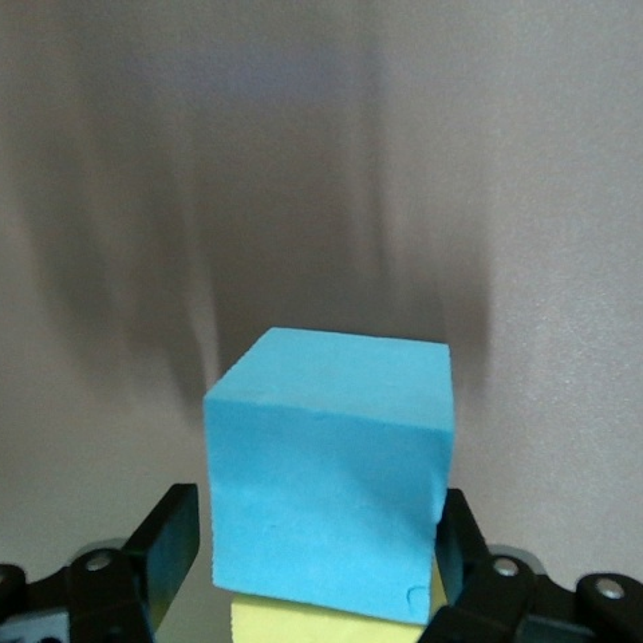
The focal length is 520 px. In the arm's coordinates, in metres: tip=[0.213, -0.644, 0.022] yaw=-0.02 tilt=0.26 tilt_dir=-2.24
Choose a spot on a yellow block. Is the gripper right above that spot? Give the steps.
Yellow block: at (260, 619)
Going straight down, the gripper lands at: (317, 523)
Offset right in the picture ≈ -0.011 m
Offset up in the picture ≈ -0.011 m
Picture right, in the arm's axes = (cos(yaw), sin(yaw)) = (cos(-0.02), sin(-0.02)) = (1.000, -0.020)
Picture up, in the arm's axes = (-sin(yaw), cos(yaw)) = (0.020, 1.000)
Move = offset right * picture right + offset up * picture up = -0.011 * (1.000, -0.020) + (-0.011) * (0.020, 1.000) = (-0.011, -0.011) m
New position = tip + move = (0.213, -0.644) + (-0.011, -0.011) = (0.202, -0.655) m
Length of the move = sqrt((-0.011)^2 + (-0.011)^2) = 0.016 m
Lined up (within 0.02 m)? 0.016 < 0.02, so yes
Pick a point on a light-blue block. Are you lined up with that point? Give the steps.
Light-blue block: at (328, 425)
Going straight down, the gripper lands at: (317, 523)
Offset right in the picture ≈ 0.011 m
Offset up in the picture ≈ 0.049 m
Picture right, in the arm's axes = (cos(yaw), sin(yaw)) = (cos(-0.02), sin(-0.02)) = (1.000, -0.020)
Picture up, in the arm's axes = (-sin(yaw), cos(yaw)) = (0.020, 1.000)
Move = offset right * picture right + offset up * picture up = 0.011 * (1.000, -0.020) + 0.049 * (0.020, 1.000) = (0.012, 0.049) m
New position = tip + move = (0.213, -0.644) + (0.012, 0.049) = (0.225, -0.595) m
Length of the move = sqrt(0.012^2 + 0.049^2) = 0.050 m
Lined up (within 0.02 m)? 0.050 >= 0.02, so no
